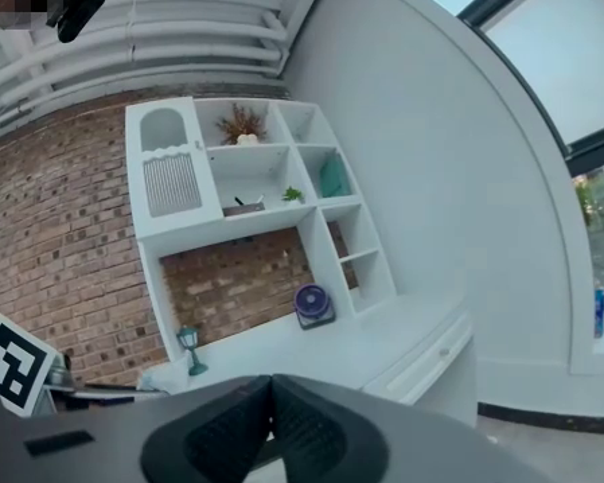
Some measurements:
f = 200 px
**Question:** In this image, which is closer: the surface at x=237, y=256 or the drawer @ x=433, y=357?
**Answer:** the drawer @ x=433, y=357

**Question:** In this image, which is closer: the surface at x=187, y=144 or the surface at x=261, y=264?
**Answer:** the surface at x=187, y=144

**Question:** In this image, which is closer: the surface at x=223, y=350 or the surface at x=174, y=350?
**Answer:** the surface at x=174, y=350

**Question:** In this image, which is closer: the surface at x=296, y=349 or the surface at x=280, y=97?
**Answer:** the surface at x=296, y=349

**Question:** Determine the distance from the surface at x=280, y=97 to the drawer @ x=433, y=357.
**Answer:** 186 centimetres

